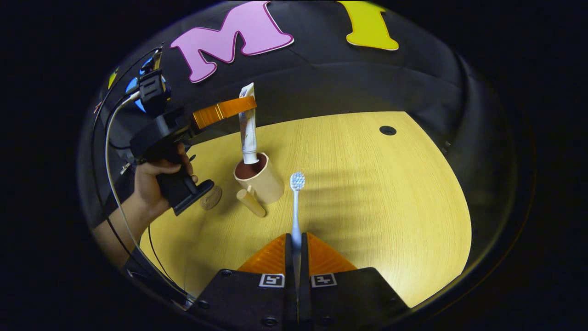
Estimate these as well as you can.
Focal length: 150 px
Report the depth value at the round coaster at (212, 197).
Roughly 40.3 cm from the viewpoint.
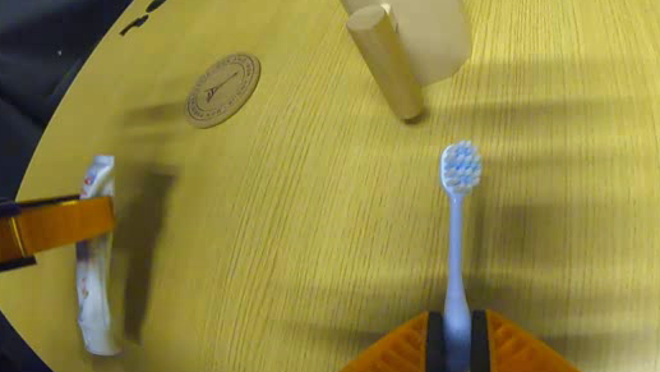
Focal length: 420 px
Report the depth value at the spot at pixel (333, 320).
Roughly 23.9 cm from the viewpoint.
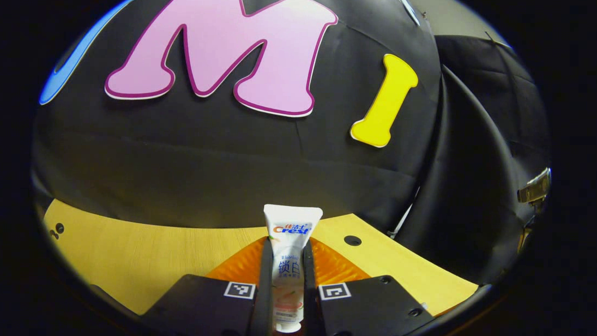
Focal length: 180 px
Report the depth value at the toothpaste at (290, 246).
Roughly 12.5 cm from the viewpoint.
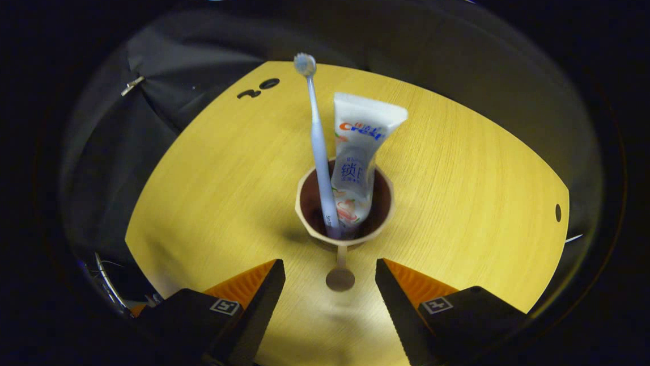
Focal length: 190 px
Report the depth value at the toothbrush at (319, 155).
Roughly 14.7 cm from the viewpoint.
